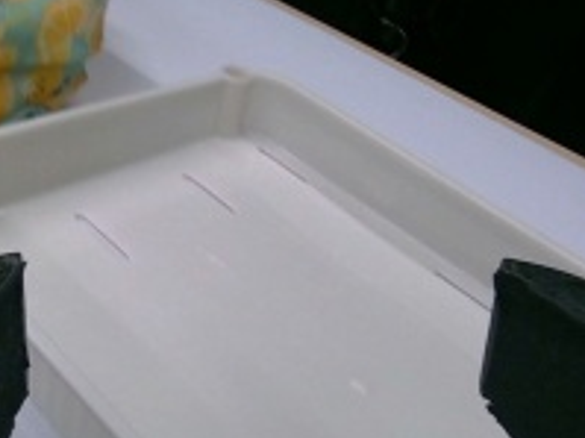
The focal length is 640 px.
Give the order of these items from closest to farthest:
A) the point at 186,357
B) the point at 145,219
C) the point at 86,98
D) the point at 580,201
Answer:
1. the point at 186,357
2. the point at 145,219
3. the point at 86,98
4. the point at 580,201

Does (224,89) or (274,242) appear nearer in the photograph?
(274,242)

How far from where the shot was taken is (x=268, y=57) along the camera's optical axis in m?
0.470

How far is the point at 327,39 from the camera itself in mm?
529

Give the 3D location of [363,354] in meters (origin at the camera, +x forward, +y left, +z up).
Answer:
(0.256, -0.027, -0.053)

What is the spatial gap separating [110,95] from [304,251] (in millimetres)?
159

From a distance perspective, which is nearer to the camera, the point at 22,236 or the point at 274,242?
the point at 22,236

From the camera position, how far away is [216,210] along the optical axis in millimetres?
301

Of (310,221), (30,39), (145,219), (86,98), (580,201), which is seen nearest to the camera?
(30,39)

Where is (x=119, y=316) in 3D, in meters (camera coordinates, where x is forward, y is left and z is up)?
(0.234, 0.065, -0.037)

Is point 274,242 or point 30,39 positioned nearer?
point 30,39

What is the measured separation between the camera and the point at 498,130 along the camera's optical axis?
47.0 centimetres

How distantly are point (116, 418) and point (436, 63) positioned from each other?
182.0 centimetres

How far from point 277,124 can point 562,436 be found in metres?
0.286

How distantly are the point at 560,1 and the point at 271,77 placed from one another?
4.769 ft

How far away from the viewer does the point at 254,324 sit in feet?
0.822

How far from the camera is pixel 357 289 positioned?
0.938 feet

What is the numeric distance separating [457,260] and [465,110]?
0.202m

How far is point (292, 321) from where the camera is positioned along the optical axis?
0.259 meters

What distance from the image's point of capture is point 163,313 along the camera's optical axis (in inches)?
9.53

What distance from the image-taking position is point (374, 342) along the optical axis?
263 millimetres

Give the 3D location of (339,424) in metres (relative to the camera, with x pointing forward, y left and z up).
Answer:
(0.225, -0.016, -0.072)
